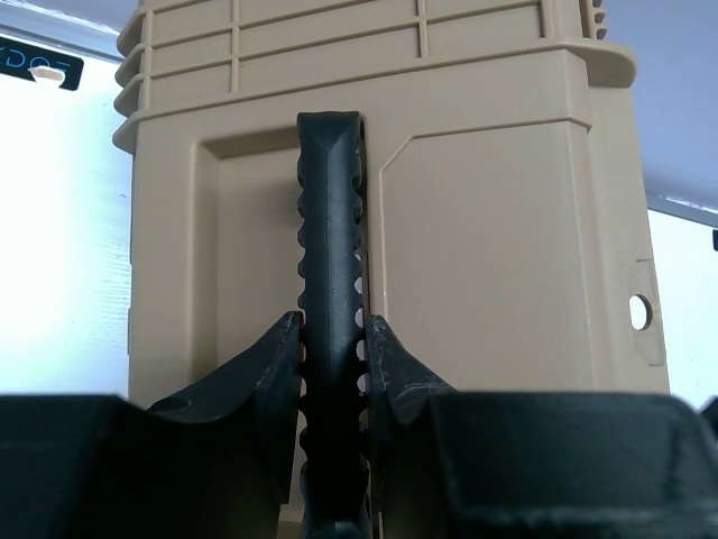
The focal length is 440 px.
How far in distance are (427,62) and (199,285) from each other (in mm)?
138

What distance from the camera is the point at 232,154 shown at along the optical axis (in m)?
0.212

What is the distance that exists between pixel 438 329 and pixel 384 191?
0.058 metres

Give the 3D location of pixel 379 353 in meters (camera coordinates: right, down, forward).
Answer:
(0.007, 0.019, 0.106)

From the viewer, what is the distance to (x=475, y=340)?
16.4cm

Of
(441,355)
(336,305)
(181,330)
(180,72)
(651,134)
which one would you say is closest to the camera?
(336,305)

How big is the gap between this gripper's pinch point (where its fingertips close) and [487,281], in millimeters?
60

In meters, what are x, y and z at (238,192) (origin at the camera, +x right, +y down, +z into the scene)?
(-0.054, -0.039, 0.211)

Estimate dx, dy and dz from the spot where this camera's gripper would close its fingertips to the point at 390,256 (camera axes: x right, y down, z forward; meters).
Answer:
(0.021, -0.024, 0.025)

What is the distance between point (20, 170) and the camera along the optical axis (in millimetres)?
385

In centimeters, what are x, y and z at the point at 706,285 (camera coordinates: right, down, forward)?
(53.6, 1.8, 65.6)

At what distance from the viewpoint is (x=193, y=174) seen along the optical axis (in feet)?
0.682

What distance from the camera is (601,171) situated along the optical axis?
0.180 meters

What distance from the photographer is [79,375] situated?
0.377 m

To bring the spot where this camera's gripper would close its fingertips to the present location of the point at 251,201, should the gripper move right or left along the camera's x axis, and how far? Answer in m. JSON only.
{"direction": "left", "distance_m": 0.041}

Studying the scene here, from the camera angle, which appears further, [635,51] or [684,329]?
[684,329]

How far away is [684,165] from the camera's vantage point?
22.93 inches

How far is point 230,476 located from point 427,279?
123mm

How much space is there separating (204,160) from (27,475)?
198 mm

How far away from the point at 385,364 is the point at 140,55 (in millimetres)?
221

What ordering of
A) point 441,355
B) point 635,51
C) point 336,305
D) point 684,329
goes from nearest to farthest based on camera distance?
point 336,305
point 441,355
point 635,51
point 684,329

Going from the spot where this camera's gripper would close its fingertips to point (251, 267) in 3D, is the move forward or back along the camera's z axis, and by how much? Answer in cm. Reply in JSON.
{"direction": "forward", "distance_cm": 5.4}

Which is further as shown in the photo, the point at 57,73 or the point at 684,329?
the point at 684,329

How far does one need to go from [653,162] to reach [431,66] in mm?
552

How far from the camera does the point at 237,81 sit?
204 mm

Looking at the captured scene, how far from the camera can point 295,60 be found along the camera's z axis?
0.197 metres
